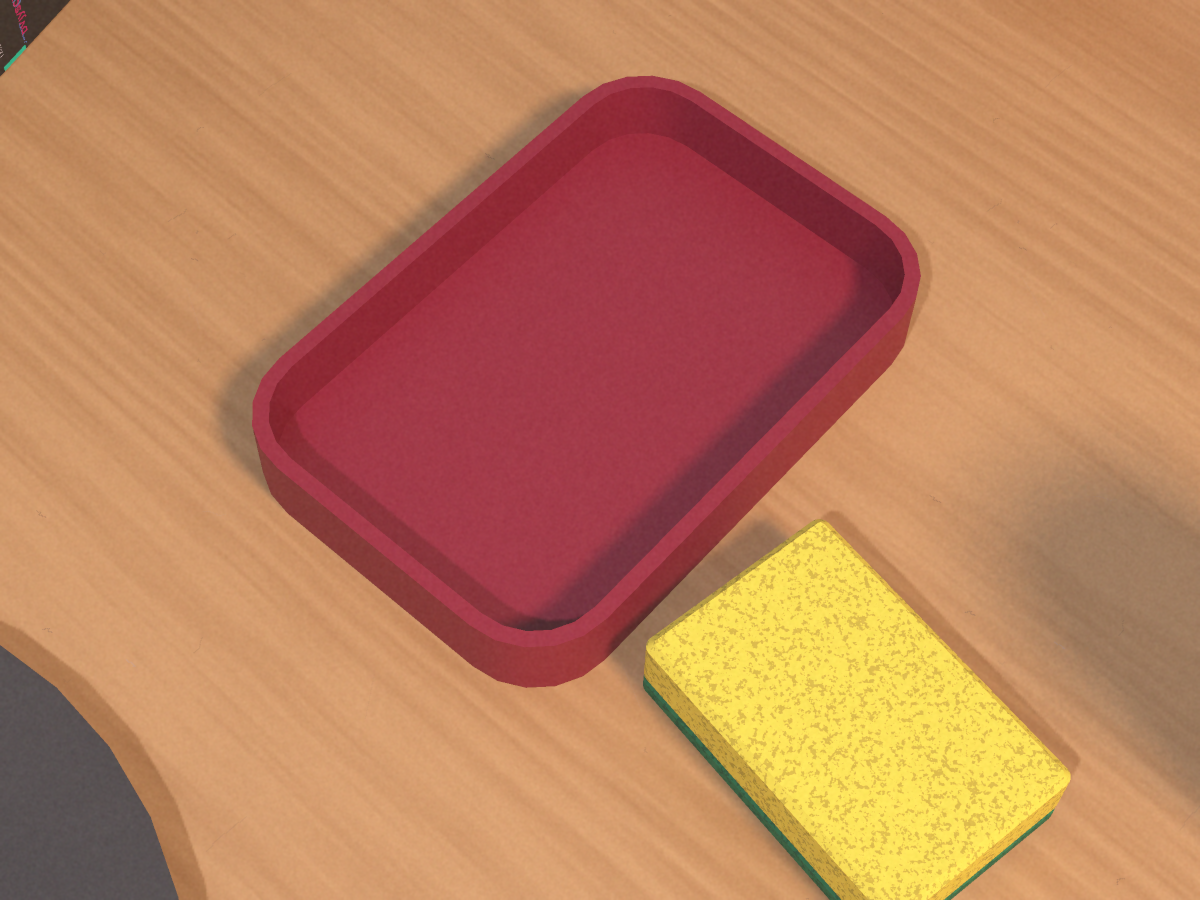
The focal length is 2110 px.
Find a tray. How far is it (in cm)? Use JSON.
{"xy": [585, 376], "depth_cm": 57.8}
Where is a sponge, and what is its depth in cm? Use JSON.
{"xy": [851, 726], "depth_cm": 50.1}
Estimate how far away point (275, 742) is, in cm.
52.3
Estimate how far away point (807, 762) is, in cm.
49.6
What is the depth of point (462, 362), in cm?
57.9
